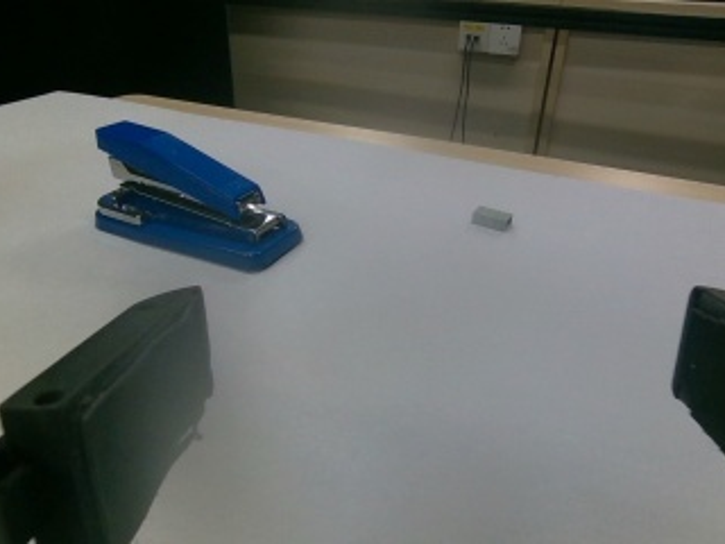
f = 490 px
1. Printed on a clear overhead transparency and flipped over, which side of the stapler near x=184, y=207 would the small grey block near x=490, y=218 show up on, right or left?
left
2. Drawing a vertical line through the stapler, how many of the small grey block near x=490, y=218 and the stapler lie strictly to its left in the picture: none or one?
none
